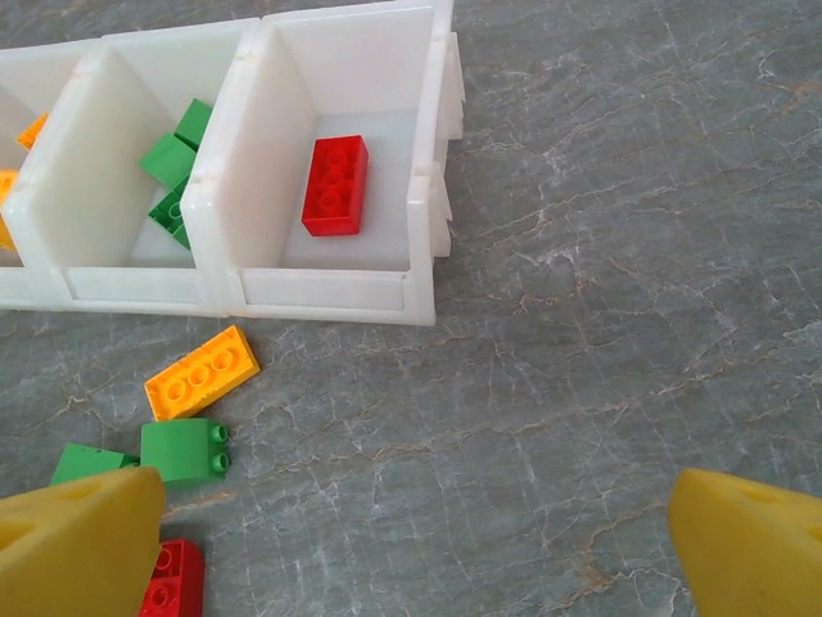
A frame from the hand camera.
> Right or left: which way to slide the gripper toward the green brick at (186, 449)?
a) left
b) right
a
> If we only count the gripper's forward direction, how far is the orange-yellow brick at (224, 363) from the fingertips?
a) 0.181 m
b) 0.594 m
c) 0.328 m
a
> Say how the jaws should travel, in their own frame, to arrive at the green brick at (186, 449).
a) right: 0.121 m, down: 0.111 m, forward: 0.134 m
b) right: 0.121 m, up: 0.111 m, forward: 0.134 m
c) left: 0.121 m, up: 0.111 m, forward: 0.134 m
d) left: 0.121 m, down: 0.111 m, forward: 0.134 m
d
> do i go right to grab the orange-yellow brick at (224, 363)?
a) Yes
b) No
b
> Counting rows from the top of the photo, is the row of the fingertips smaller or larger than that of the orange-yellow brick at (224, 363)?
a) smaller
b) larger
b
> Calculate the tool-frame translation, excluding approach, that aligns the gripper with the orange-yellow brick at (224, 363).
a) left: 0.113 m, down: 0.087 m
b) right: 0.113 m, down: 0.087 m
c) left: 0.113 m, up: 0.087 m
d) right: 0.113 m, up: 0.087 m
a
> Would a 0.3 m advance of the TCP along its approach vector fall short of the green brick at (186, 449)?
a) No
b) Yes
a
